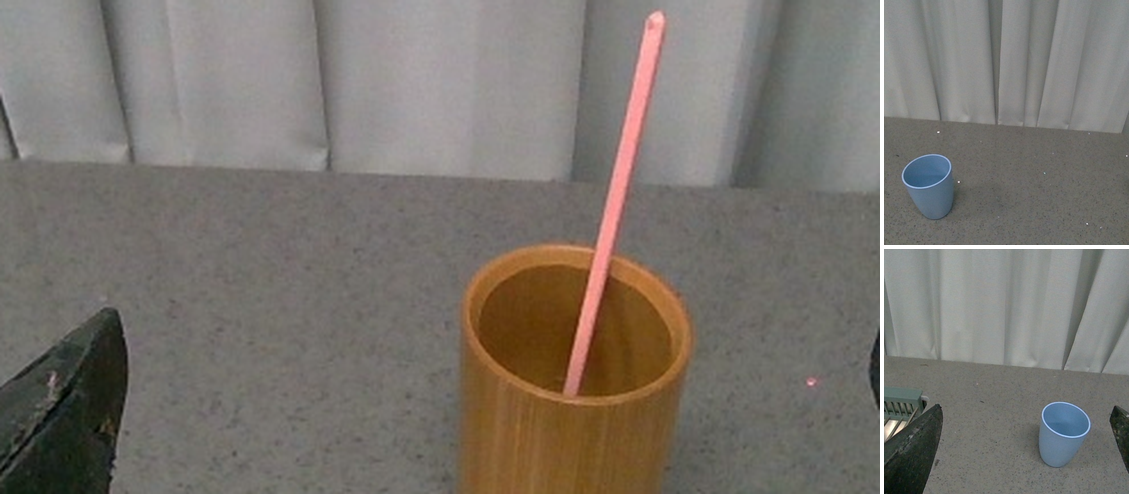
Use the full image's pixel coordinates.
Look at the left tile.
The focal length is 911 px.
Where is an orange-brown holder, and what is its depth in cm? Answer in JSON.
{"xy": [571, 460], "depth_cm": 30.9}
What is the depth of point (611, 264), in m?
0.351
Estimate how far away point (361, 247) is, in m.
0.564
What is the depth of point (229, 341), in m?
0.495
